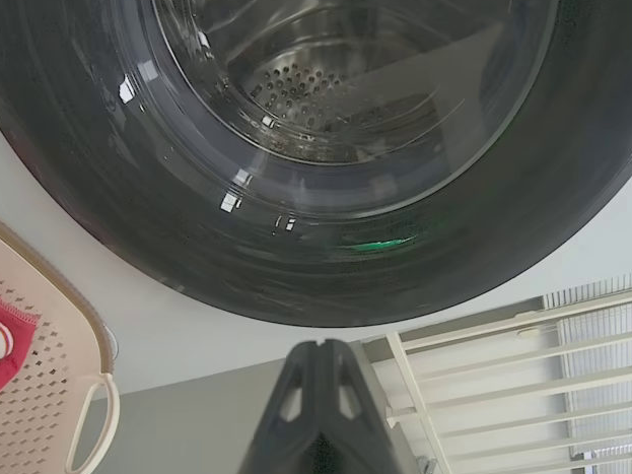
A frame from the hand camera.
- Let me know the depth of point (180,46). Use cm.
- Around 39.6 centimeters.
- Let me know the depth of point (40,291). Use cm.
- Around 46.5 centimeters.
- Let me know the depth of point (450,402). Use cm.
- Around 162.7 centimeters.
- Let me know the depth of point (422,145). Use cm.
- Around 42.7 centimeters.
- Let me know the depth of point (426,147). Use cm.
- Around 42.7 centimeters.
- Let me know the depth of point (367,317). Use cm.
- Around 44.9 centimeters.
